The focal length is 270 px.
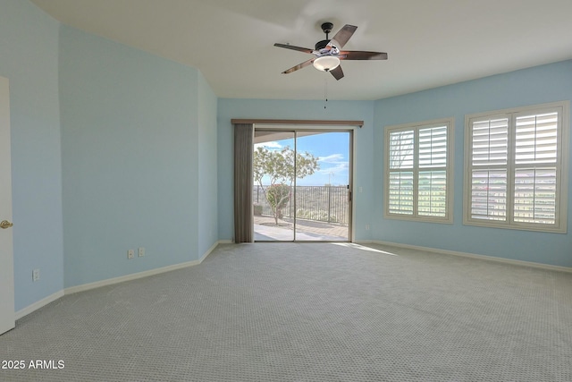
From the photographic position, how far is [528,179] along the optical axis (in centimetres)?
407

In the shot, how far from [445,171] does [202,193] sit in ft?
13.9

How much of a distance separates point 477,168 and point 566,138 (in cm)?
108

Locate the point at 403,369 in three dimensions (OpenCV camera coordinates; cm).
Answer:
(78, 118, 181)

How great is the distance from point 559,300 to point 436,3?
3300 mm

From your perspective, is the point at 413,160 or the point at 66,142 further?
the point at 413,160

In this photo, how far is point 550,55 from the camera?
11.8ft

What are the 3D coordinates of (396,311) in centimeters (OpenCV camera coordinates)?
(107, 117, 264)

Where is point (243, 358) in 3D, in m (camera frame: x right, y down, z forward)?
(-0.30, 1.18, 1.92)

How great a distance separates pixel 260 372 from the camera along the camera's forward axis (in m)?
1.78

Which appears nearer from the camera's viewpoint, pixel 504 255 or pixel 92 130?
pixel 92 130

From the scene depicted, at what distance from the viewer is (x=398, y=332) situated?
2266mm

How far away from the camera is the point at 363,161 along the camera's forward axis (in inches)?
223

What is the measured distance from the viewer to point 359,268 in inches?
157

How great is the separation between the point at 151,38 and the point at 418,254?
202 inches

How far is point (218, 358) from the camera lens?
1.92m

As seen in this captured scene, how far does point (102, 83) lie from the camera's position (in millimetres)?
3203

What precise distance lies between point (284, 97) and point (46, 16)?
3.59 meters

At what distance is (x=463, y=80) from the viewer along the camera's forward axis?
4.56 metres

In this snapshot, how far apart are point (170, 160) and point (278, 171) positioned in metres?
2.46

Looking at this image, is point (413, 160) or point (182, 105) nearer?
point (182, 105)

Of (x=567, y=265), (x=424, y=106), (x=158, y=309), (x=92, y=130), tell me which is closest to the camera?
(x=158, y=309)

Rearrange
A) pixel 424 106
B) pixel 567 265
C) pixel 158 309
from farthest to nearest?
pixel 424 106
pixel 567 265
pixel 158 309
